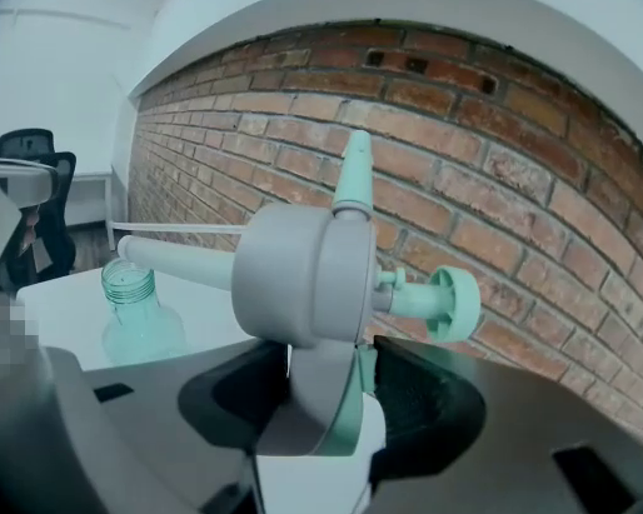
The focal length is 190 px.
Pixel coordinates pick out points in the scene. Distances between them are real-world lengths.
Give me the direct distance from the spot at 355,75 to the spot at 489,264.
distance from the spot at 355,75 to the spot at 489,264 is roughly 39.2 centimetres
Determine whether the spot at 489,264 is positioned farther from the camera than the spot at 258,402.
Yes.
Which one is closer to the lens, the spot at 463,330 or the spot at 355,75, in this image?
In the comparison between the spot at 463,330 and the spot at 355,75, the closer to the camera is the spot at 463,330.
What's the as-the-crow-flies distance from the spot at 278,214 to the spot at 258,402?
The real-world distance between the spot at 278,214 and the spot at 258,402 is approximately 8.1 centimetres.
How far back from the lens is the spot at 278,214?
In this image, the depth of the spot at 278,214 is roughly 7.8 centimetres.
